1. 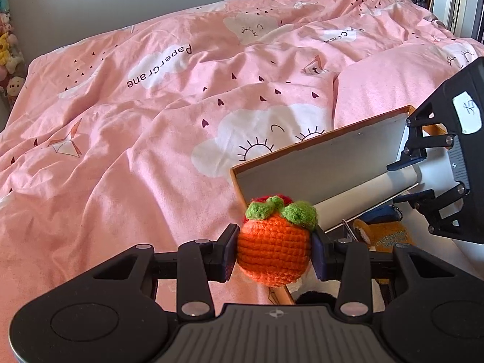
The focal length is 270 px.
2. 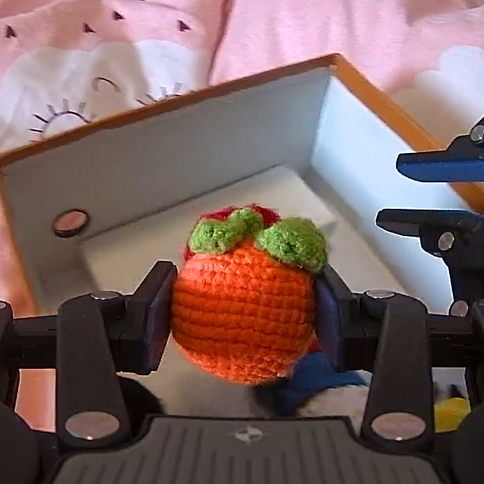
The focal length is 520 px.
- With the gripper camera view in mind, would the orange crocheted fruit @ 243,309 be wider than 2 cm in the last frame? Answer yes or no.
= Yes
